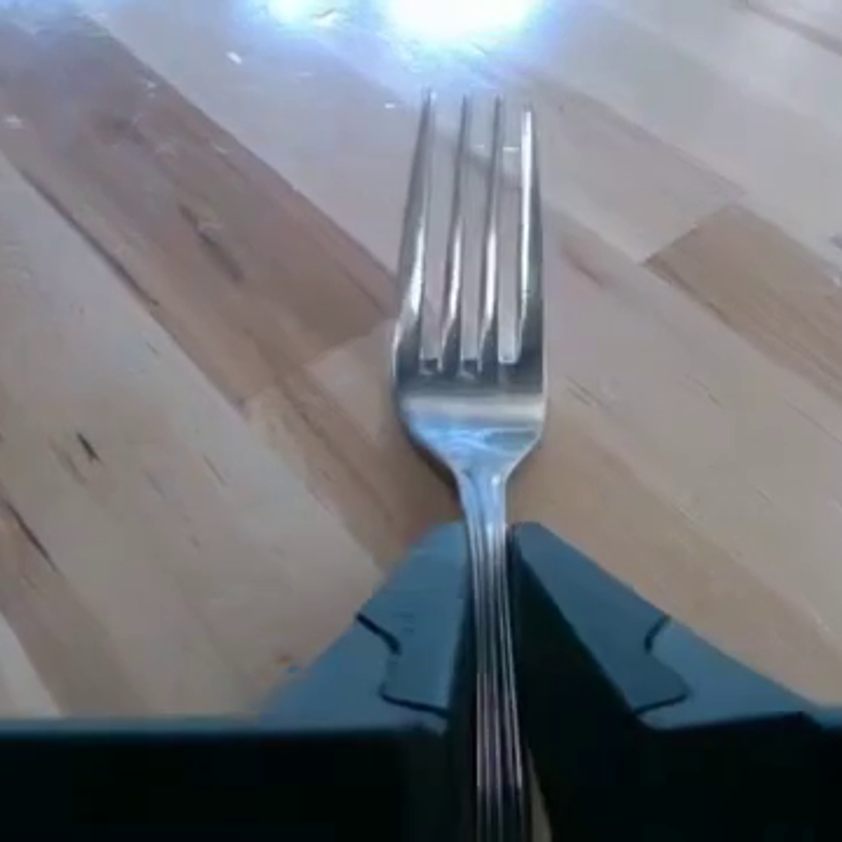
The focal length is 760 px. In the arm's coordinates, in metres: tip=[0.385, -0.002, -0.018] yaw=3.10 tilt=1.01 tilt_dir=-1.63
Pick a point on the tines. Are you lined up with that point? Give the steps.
Tines: pixel (471, 328)
Going straight down, the gripper lands at: (496, 554)
Offset right in the image ≈ -0.003 m
Offset up in the image ≈ 0.043 m
Image right, in the arm's axes = (cos(yaw), sin(yaw)) = (cos(3.10), sin(3.10)) = (-0.999, 0.042)
Image up, in the arm's axes = (-sin(yaw), cos(yaw)) = (-0.042, -0.999)
Move = offset right · image right + offset up · image up = -0.003 · (-0.999, 0.042) + 0.043 · (-0.042, -0.999) = (0.001, -0.043) m
Target = tip + move = (0.385, -0.002) + (0.001, -0.043) = (0.386, -0.045) m
Distance to move = √(0.001² + (-0.043)²) = 0.043 m
Lined up (within 0.02 m)? 0.043 ≥ 0.02, so no
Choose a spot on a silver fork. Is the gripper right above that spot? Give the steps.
Silver fork: pixel (471, 417)
Going straight down, the gripper lands at: (496, 554)
Offset right in the image ≈ -0.004 m
Offset up in the image ≈ 0.022 m
Image right, in the arm's axes = (cos(yaw), sin(yaw)) = (cos(3.10), sin(3.10)) = (-0.999, 0.042)
Image up, in the arm's axes = (-sin(yaw), cos(yaw)) = (-0.042, -0.999)
Move = offset right · image right + offset up · image up = -0.004 · (-0.999, 0.042) + 0.022 · (-0.042, -0.999) = (0.003, -0.022) m
Target = tip + move = (0.385, -0.002) + (0.003, -0.022) = (0.388, -0.024) m
Distance to move = √(0.003² + (-0.022)²) = 0.022 m
Lined up (within 0.02 m)? 0.022 ≥ 0.02, so no
